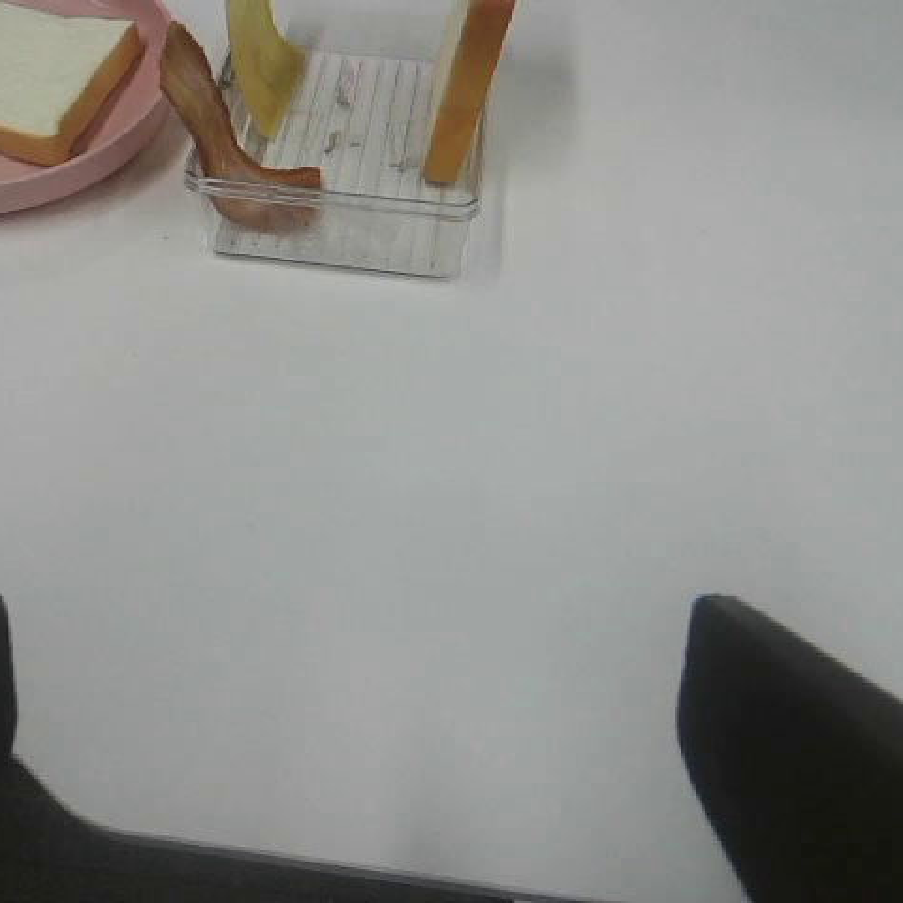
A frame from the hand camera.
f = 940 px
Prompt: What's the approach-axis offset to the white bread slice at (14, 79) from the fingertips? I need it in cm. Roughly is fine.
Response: around 41 cm

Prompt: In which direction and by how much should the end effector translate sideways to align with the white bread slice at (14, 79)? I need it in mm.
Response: 161 mm to the left

